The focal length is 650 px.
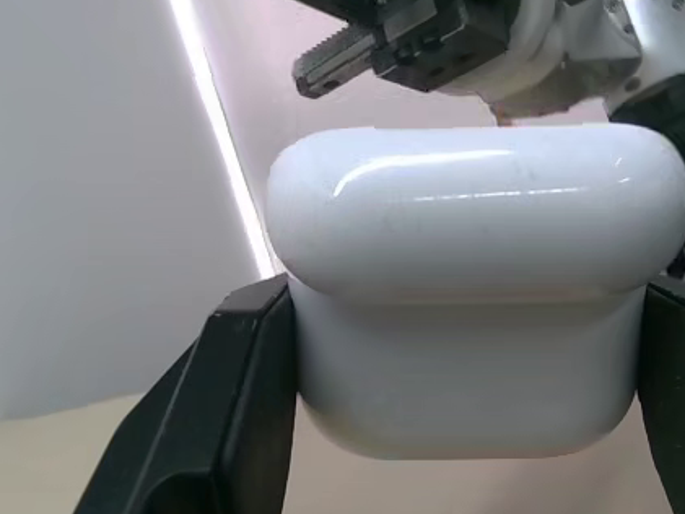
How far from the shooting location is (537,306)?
83 millimetres

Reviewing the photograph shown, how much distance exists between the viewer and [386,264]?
74 millimetres

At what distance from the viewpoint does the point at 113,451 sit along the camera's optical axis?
6.6 centimetres

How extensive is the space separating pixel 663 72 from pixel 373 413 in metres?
0.251

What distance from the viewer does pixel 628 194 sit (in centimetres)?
6.9

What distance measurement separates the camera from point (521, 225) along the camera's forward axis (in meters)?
0.071

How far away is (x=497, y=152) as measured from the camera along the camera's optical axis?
0.240ft

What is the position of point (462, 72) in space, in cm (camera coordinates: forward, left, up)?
(20.1, -3.8, 5.9)

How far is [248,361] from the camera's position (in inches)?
2.98

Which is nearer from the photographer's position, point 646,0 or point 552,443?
point 552,443

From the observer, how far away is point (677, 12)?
272 mm

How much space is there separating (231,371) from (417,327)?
26 millimetres

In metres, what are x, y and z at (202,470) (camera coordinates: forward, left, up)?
(0.062, 0.013, -0.020)

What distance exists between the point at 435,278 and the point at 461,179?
0.012 metres

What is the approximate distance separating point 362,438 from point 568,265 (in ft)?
0.130

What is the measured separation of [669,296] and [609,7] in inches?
9.56

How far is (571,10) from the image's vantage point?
228mm

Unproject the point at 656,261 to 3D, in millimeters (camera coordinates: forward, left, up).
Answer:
(71, -36, 0)
